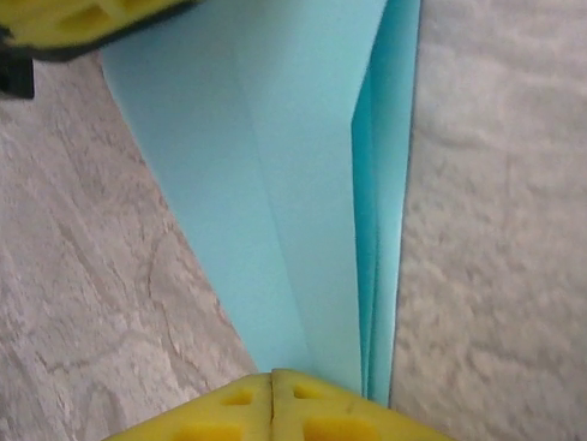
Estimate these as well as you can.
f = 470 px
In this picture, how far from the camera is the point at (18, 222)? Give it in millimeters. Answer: approximately 189 millimetres
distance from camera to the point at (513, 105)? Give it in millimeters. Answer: approximately 66 millimetres
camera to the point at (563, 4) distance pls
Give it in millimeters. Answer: approximately 62 millimetres
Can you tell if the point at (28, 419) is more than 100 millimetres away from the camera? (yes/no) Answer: yes
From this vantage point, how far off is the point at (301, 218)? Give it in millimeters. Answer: approximately 88 millimetres
